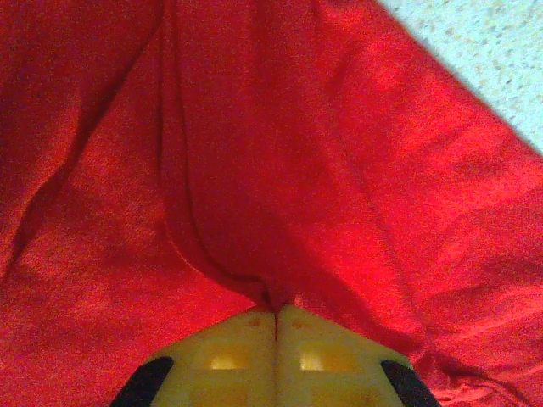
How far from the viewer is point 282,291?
0.114 meters

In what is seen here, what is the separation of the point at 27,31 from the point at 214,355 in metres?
0.093

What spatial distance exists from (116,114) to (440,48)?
5.29 inches

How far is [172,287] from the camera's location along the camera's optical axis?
0.106 meters

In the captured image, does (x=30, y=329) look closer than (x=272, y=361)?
No

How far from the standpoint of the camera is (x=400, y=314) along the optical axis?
5.13 inches

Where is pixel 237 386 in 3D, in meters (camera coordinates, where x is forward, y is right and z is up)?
(0.057, -0.006, -0.032)

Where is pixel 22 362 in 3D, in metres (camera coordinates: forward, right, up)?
(0.093, -0.071, -0.045)

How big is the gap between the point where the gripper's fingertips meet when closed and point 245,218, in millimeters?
35

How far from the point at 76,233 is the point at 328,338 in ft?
0.241

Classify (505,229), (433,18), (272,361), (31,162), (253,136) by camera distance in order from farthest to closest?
(505,229) > (433,18) > (253,136) > (31,162) > (272,361)

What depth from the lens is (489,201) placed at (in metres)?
0.157

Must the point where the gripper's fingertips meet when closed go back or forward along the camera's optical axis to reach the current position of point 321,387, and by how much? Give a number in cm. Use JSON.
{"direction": "back", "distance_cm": 3.6}

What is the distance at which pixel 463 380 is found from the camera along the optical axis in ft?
0.566

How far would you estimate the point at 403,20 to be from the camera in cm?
13.2

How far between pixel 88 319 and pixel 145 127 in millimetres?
60

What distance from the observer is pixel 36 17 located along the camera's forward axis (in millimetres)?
84

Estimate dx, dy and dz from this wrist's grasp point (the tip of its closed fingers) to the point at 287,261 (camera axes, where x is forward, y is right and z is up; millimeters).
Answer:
(21, 4, 14)

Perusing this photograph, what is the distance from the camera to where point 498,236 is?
16.9cm

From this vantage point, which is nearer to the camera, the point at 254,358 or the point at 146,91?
the point at 254,358

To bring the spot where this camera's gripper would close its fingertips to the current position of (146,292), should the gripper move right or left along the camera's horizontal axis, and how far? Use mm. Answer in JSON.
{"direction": "left", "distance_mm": 41}

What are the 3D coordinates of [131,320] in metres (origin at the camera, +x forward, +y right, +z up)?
(0.104, -0.044, -0.037)

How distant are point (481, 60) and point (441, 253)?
0.092 metres

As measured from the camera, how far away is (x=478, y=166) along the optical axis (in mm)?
145

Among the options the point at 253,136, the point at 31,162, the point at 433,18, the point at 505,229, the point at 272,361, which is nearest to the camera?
the point at 272,361

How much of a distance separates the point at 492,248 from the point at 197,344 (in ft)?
0.537
